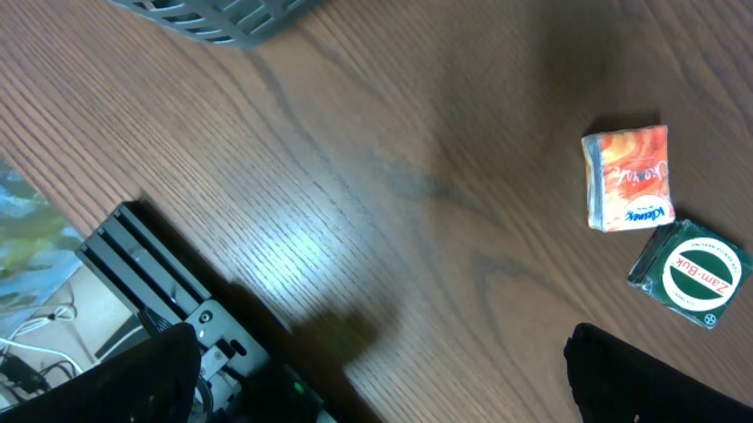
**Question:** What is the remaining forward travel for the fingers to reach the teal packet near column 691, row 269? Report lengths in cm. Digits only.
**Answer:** 16

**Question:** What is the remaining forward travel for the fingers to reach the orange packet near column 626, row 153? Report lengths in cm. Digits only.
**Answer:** 19

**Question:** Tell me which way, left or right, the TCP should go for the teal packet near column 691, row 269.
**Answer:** right

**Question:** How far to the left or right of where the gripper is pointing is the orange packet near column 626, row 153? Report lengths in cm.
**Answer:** right by 18

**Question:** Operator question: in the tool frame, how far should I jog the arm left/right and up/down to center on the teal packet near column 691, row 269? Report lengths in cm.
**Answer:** right by 23 and down by 9

